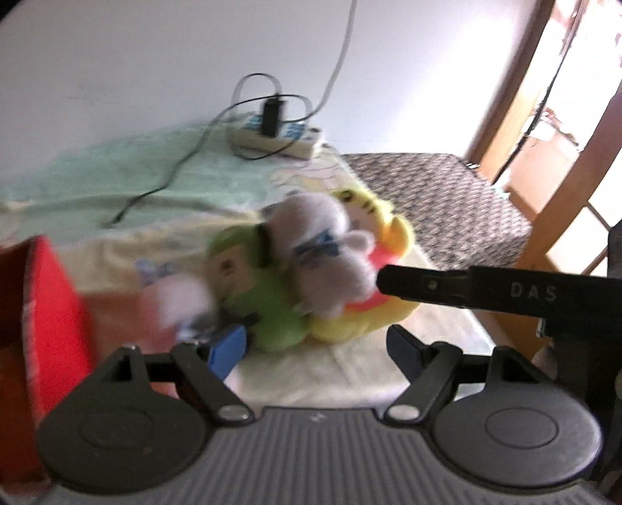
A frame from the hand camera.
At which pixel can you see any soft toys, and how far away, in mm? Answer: (311,272), 249 mm
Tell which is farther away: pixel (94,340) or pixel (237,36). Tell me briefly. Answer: pixel (237,36)
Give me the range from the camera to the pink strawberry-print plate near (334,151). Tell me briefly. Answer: I can't find the pink strawberry-print plate in this picture.
